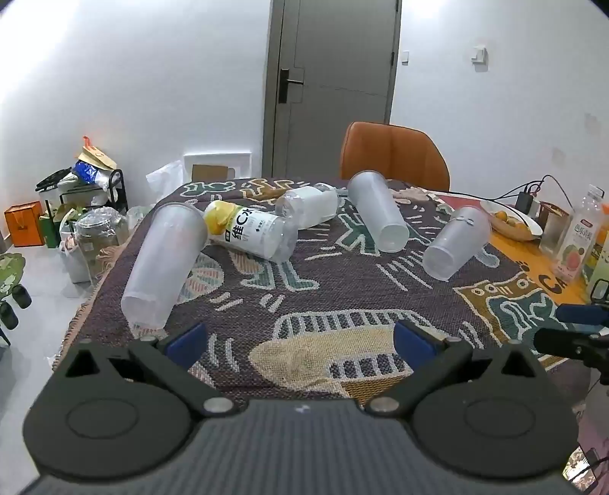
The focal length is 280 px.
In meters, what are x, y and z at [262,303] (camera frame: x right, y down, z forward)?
(-0.045, 0.054, 0.317)

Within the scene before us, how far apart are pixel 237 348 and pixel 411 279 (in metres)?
0.256

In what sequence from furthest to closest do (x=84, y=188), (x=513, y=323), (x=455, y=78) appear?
(x=84, y=188) → (x=455, y=78) → (x=513, y=323)

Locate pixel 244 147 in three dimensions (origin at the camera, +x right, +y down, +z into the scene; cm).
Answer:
(-37.9, -70.1, 173.2)

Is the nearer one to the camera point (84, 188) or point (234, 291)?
point (234, 291)

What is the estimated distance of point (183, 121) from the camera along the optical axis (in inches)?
61.05

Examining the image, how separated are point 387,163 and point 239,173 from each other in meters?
1.105

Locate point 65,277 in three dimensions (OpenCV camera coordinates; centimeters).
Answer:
(-145.8, 13.4, 129.1)

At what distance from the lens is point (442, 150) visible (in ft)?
4.288

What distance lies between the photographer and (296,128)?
1.732 m

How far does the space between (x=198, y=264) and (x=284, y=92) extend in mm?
1609

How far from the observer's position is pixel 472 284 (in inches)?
14.89

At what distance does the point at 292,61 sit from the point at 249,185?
1346mm

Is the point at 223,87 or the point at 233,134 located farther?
the point at 233,134

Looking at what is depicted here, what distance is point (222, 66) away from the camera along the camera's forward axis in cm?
142.0

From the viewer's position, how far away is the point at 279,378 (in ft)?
0.778

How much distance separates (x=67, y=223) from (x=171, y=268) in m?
1.645

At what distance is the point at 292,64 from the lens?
58.76 inches

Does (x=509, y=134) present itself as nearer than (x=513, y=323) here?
No

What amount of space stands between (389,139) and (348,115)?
0.921 meters

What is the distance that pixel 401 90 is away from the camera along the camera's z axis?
5.203 feet

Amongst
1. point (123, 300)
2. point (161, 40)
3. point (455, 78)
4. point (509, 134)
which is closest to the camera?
point (123, 300)

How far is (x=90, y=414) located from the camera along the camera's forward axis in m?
0.045
